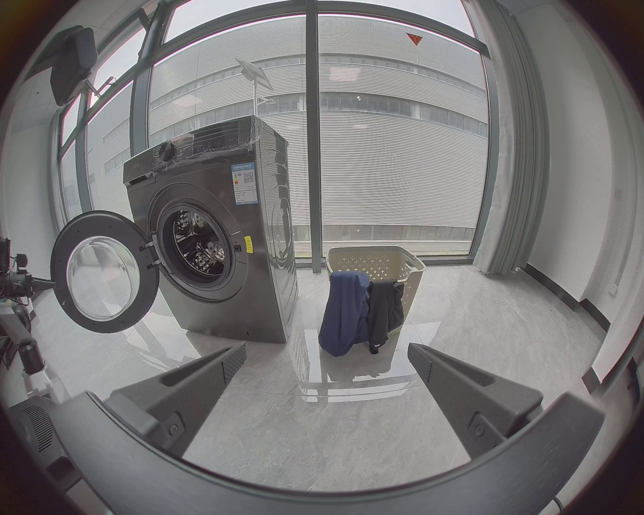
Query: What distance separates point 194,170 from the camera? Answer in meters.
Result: 0.396 meters
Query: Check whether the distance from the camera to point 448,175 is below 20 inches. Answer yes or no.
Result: no
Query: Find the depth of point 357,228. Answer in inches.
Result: 51.2 inches
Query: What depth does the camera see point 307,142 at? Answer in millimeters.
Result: 910 millimeters
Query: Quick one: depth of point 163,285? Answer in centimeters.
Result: 59.1 centimeters
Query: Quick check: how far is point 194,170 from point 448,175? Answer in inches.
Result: 61.6 inches
